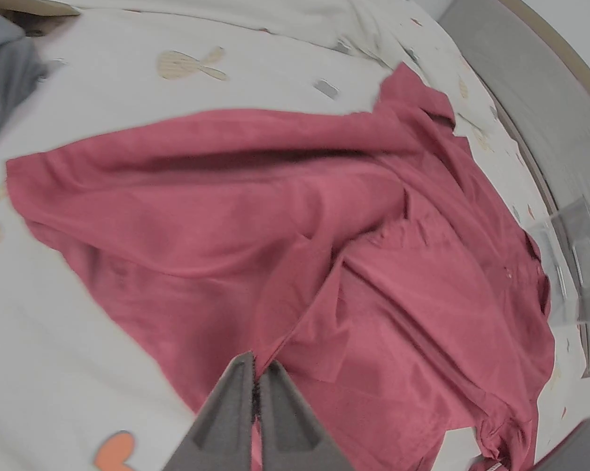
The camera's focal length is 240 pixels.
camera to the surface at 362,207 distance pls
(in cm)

Its depth is about 18.6 cm.

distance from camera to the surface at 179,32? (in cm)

It's roughly 23.7 cm from the lens.

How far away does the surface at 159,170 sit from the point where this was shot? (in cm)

14.7 cm or so.

